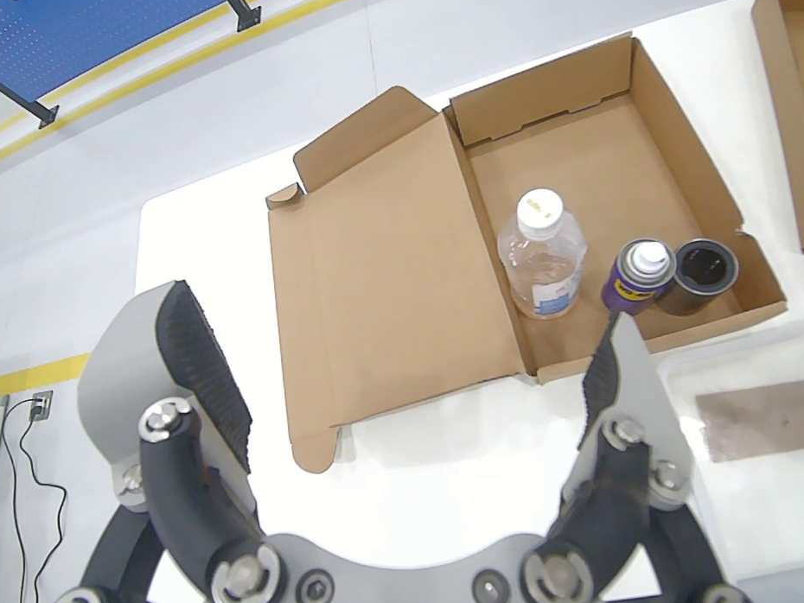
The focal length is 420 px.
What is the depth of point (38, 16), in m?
1.891
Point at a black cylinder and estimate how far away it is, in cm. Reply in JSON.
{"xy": [706, 271], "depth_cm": 34.9}
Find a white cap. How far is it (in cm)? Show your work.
Position in the image: (540, 208)
Opposite edges: (539, 188), (539, 240)
Size in the image = 240 - 188 = 52 px
Actual size ≈ 3.5 cm
Distance from the camera = focal length × actual size / size in the image = 420 × 3.5 / 52 = 28.3 cm
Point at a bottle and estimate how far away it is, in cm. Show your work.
Position in the image: (540, 249)
Opposite edges: (504, 266), (584, 241)
Size in the image = √((584 - 504)² + (266 - 241)²) = 84 px
Actual size ≈ 6.2 cm
Distance from the camera = focal length × actual size / size in the image = 420 × 6.2 / 84 = 31.0 cm
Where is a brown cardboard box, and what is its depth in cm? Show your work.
Position in the image: (391, 287)
Opposite edges: (276, 307), (710, 159)
Size in the image = √((710 - 276)² + (307 - 159)²) = 459 px
Actual size ≈ 49.0 cm
Distance from the camera = focal length × actual size / size in the image = 420 × 49.0 / 459 = 44.8 cm
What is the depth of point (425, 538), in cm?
40.7
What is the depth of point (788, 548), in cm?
32.2
